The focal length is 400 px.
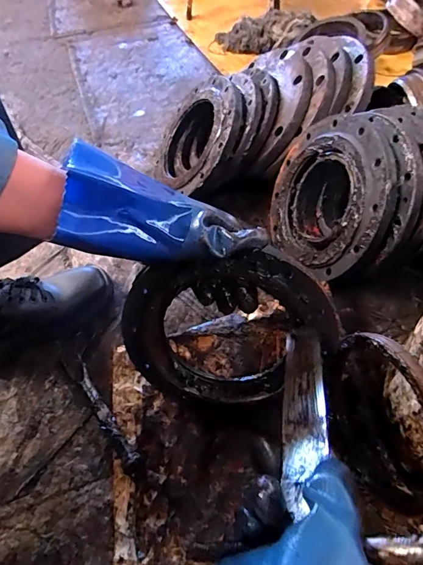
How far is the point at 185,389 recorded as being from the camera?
50.4 centimetres

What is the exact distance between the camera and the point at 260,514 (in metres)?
0.240

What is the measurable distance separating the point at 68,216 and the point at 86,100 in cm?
84.5

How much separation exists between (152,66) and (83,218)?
0.985 metres

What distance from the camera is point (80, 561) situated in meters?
0.440

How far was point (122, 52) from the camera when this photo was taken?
119.8 centimetres

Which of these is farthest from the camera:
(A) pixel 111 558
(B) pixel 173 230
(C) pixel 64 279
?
(C) pixel 64 279

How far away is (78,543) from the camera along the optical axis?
44.9 cm

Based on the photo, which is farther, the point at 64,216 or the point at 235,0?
the point at 235,0

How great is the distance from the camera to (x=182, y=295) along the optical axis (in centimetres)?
63.5

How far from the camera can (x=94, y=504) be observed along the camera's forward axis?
0.471 meters

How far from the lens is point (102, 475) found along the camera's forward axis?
0.493m

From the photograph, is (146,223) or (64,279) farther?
(64,279)

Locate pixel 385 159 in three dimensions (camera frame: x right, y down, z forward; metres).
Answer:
(0.214, -0.151, 0.488)

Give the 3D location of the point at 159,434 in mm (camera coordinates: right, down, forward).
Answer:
(-65, 190, 498)

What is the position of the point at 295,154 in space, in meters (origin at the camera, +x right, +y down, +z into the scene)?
(0.135, -0.205, 0.635)

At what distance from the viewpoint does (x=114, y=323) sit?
0.625m

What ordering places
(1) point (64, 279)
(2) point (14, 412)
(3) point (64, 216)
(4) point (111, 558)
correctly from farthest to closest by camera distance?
1. (1) point (64, 279)
2. (2) point (14, 412)
3. (4) point (111, 558)
4. (3) point (64, 216)

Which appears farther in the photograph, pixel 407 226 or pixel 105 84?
pixel 105 84

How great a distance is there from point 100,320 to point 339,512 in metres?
0.479

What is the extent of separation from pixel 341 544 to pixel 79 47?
140.0 cm

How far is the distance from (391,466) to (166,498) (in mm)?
267

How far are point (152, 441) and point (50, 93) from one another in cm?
98.0
